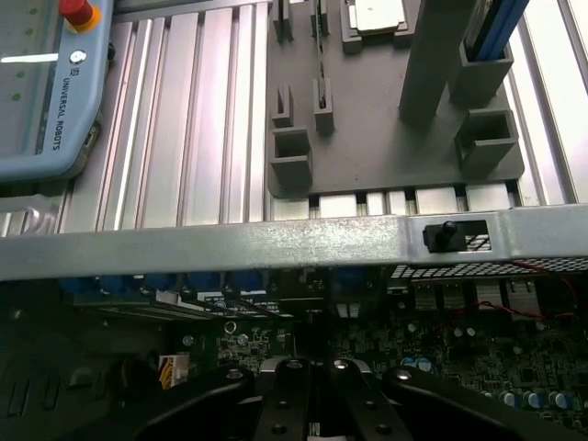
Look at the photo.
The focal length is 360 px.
Comparing how far the surface at (416, 80) and the surface at (330, 126) are from the camera, the farther is the surface at (330, 126).
The range from the camera to the surface at (473, 104) is 0.310 m.
Looking through the camera, the surface at (111, 180) is about 0.344 m away.
From the lens, the surface at (180, 92) is about 0.369 m away.
The z-distance from the camera to the surface at (492, 301) is 0.217 m.
The surface at (330, 126) lies at a distance from the surface at (111, 180) of about 0.212 m.
The surface at (321, 97) has a depth from the camera of 0.310 m.
